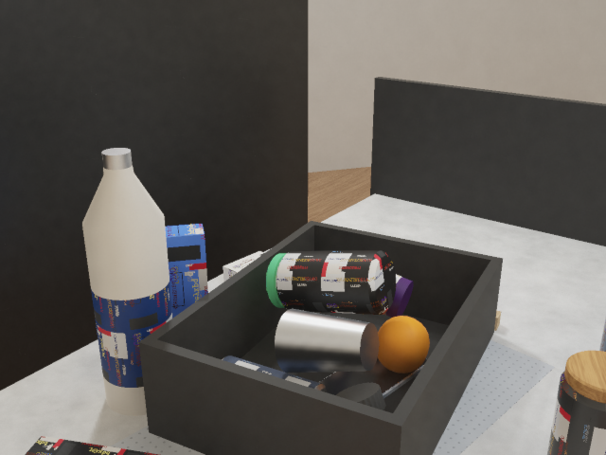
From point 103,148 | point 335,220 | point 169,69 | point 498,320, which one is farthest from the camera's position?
point 335,220

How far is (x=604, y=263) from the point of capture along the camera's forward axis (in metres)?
1.182

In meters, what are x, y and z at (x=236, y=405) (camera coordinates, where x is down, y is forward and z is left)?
(0.181, 0.687, 0.068)

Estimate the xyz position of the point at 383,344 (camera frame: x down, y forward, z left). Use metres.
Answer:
(0.145, 0.830, -0.100)

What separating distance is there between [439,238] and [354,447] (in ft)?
2.357

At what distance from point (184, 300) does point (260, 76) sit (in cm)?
70.0

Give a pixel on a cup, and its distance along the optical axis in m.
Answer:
(324,343), 0.743 m

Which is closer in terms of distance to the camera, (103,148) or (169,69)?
(103,148)

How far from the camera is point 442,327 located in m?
0.977

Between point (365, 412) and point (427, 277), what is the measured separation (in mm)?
392

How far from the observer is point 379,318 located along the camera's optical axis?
3.284 ft

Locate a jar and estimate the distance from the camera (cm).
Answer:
(597,406), 60.5 cm

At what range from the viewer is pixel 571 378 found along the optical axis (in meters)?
0.623

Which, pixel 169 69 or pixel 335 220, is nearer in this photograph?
pixel 169 69

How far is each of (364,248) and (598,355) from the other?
41.9cm

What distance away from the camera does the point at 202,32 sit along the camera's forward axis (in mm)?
1263

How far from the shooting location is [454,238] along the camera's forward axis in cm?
129.0

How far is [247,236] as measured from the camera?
1.514 meters

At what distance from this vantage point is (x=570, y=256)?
1212 millimetres
